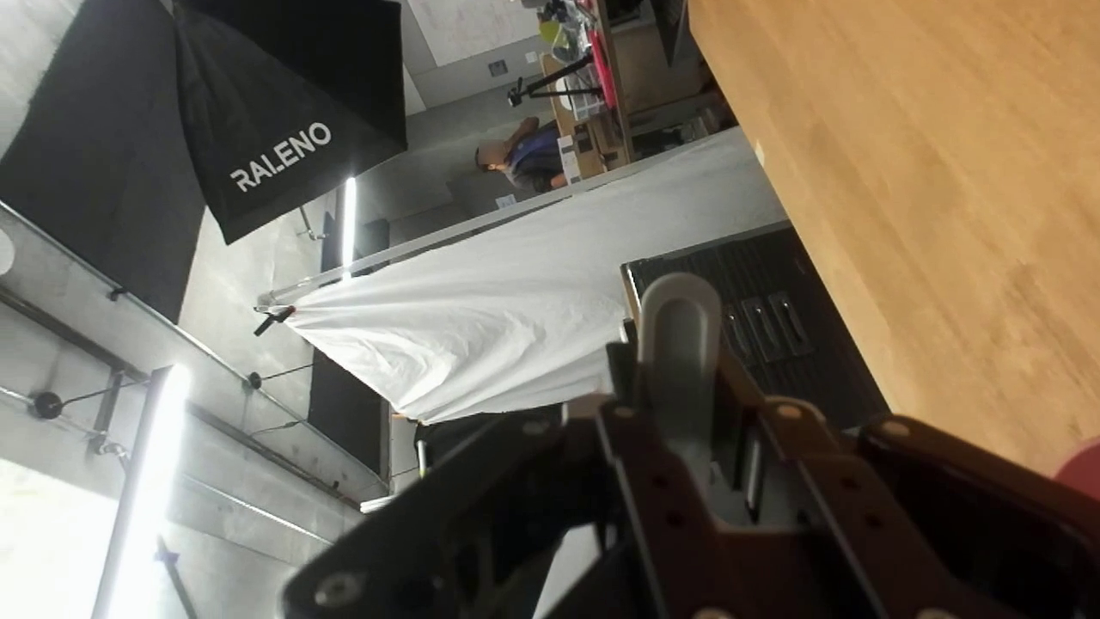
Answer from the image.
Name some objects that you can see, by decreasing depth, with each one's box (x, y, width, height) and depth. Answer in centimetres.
- black panel: [309, 213, 81, 266], 420.5 cm
- black tripod: [508, 52, 94, 55], 301.2 cm
- black panel: [0, 0, 205, 322], 276.5 cm
- white fabric sheet: [286, 130, 499, 293], 225.1 cm
- tube light: [92, 365, 99, 254], 199.6 cm
- black drawer cabinet: [626, 224, 263, 204], 170.0 cm
- black panel: [745, 228, 144, 199], 156.4 cm
- black softbox light: [174, 0, 232, 242], 97.0 cm

